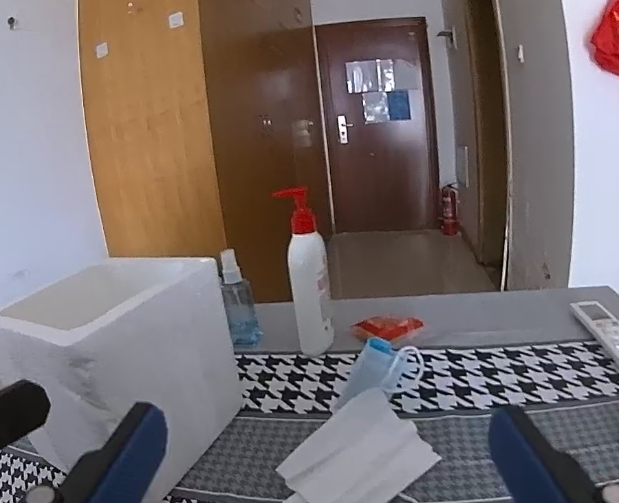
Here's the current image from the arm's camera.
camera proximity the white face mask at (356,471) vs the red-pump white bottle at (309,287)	white face mask
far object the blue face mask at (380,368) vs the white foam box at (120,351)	blue face mask
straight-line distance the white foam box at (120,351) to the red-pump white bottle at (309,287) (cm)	25.3
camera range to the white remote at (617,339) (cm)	39.0
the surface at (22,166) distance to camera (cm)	123.1
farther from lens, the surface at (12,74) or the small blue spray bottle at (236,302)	surface at (12,74)
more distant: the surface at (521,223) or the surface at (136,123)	surface at (521,223)
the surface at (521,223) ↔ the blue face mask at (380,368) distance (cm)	181.3
